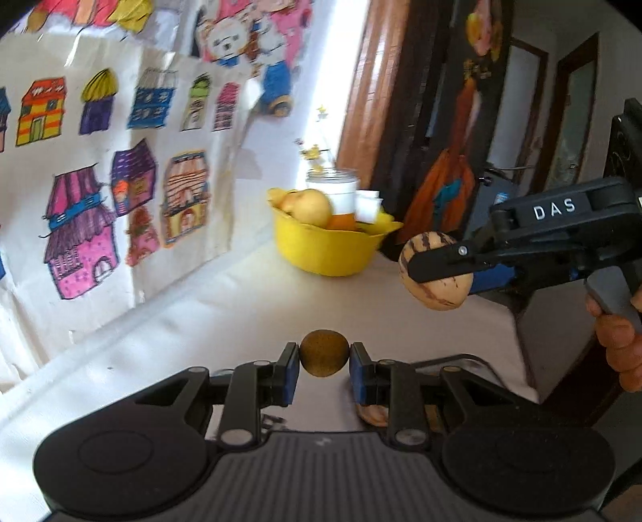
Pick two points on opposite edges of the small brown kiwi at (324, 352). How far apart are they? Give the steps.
Real size ~ 2.3 cm
Opposite edges: (324, 329), (324, 377)
Size in the image = 377 - 329 = 48 px
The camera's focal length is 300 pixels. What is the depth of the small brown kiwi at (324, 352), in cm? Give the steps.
Distance = focal length * real size / size in the image = 300 * 2.3 / 48 = 14.4 cm
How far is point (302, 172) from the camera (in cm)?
53.5
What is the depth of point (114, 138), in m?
0.184
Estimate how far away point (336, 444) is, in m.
0.055
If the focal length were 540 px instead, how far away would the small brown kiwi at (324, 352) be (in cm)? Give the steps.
Distance = focal length * real size / size in the image = 540 * 2.3 / 48 = 25.9 cm
